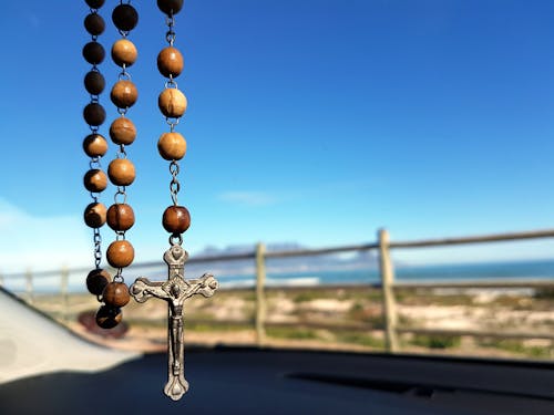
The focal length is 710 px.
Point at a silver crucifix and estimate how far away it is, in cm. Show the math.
Position in the image: (175, 310)
Edges: (174, 245), (175, 400)
Size in the image = √((175 - 174)² + (400 - 245)²) = 155 px
True size ≈ 4.6 cm
Depth = focal length · true size / size in the image = 710 · 4.6 / 155 = 21.1 cm
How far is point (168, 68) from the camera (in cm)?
21.5
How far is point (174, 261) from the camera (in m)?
0.211
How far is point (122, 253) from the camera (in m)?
0.215
